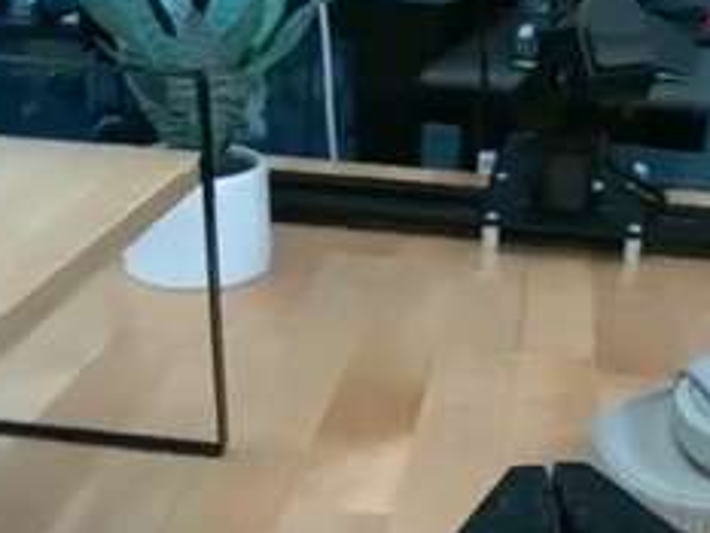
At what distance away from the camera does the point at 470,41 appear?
104.8 centimetres

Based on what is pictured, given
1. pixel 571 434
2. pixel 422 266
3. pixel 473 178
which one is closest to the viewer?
pixel 571 434

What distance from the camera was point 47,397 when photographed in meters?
0.524

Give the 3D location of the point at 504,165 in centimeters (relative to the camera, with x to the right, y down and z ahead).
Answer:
(12.7, -8.3, 83.0)

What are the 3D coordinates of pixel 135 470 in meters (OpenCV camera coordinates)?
(-0.100, 0.095, 0.461)

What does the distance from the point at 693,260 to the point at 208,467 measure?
0.436 meters

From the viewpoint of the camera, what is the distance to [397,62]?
103.0 cm

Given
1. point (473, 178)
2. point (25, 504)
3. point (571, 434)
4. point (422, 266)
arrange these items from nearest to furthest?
point (25, 504) → point (571, 434) → point (422, 266) → point (473, 178)

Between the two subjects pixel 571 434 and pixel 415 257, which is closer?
pixel 571 434

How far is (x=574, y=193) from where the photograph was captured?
74.5cm

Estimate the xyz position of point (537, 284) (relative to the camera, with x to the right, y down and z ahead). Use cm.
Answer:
(12.9, 1.3, 68.1)

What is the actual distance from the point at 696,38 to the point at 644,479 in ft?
2.951

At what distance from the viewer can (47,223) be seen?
1.117 ft

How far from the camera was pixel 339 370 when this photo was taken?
0.558 m

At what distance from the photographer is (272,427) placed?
0.497 metres

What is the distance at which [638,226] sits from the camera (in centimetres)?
73.1

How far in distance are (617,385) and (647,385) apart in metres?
0.018

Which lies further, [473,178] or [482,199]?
[473,178]

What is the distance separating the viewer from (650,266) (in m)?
0.719

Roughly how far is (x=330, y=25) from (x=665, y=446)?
690 mm

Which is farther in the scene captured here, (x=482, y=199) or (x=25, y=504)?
(x=482, y=199)

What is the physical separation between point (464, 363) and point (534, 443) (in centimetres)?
9.3

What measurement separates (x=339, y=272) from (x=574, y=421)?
0.235 metres
